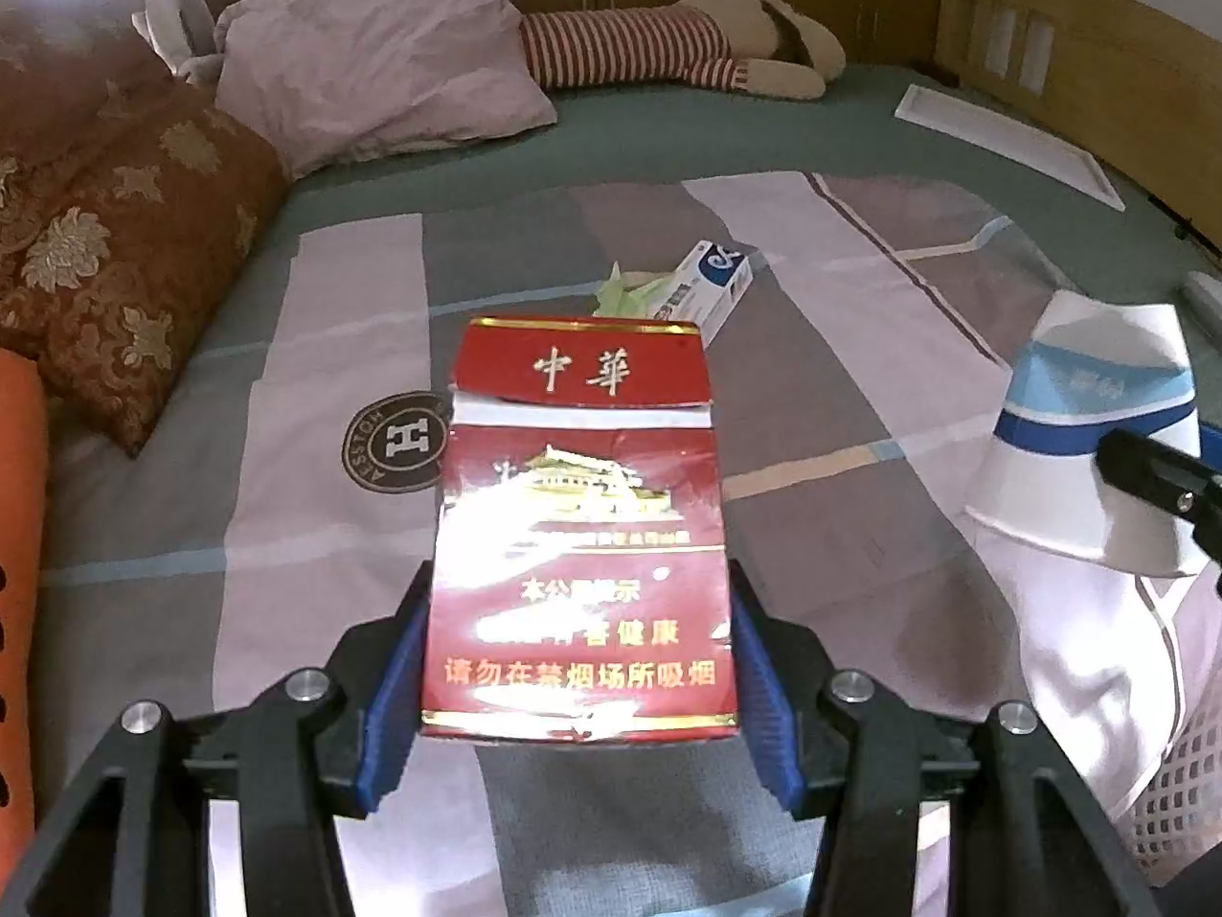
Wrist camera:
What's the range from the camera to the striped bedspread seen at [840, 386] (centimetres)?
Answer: 36.8 centimetres
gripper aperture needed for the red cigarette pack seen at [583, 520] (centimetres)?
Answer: 5.6 centimetres
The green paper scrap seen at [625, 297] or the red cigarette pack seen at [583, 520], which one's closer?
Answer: The red cigarette pack
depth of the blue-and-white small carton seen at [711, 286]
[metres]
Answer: 0.413 metres
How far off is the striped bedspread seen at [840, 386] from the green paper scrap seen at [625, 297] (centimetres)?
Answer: 15.6 centimetres
